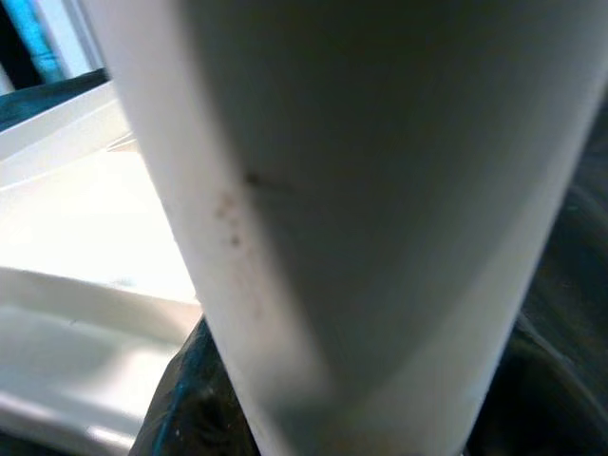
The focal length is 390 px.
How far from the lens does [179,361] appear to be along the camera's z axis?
66 mm

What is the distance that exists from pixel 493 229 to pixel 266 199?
37 mm

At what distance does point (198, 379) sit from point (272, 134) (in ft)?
0.134

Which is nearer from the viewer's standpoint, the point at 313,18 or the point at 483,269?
the point at 313,18

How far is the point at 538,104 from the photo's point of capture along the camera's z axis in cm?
6.1

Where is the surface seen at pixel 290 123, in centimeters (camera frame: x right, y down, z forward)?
(-0.2, -1.2, 4.7)

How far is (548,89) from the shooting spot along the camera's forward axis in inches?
2.49

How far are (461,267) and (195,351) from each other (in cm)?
4.6

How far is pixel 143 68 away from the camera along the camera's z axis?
5.5cm

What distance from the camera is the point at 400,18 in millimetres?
41

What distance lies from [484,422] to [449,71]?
2.18 inches

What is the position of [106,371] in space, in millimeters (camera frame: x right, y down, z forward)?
(-96, 72, 185)

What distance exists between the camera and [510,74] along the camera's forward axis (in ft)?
0.166

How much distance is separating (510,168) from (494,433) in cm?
4.3

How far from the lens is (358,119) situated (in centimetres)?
4.6

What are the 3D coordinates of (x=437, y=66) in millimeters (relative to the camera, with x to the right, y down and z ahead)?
(15, -18, 45)

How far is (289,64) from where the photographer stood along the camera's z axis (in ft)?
0.146

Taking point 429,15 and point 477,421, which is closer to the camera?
point 429,15

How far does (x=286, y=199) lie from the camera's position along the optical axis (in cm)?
5.0

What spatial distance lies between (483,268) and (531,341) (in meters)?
0.016
